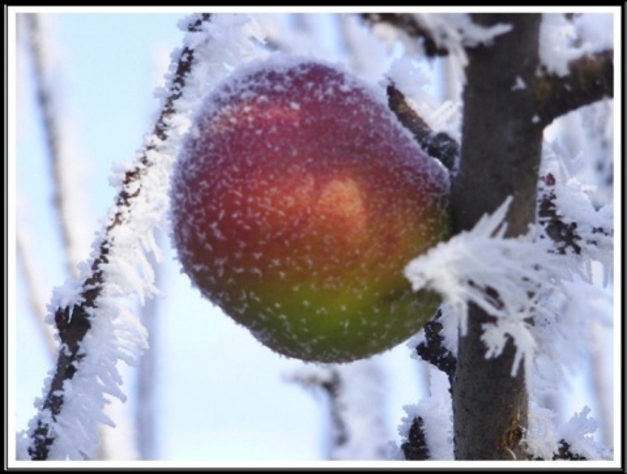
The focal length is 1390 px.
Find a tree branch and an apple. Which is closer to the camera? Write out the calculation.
Tree branch: pixel (96, 277), depth ≈ 33.9 cm
Apple: pixel (307, 210), depth ≈ 28.5 cm
Comparison: 28.5 < 33.9
Answer: apple
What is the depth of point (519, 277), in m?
0.276
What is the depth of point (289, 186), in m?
0.285
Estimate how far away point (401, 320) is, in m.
0.297
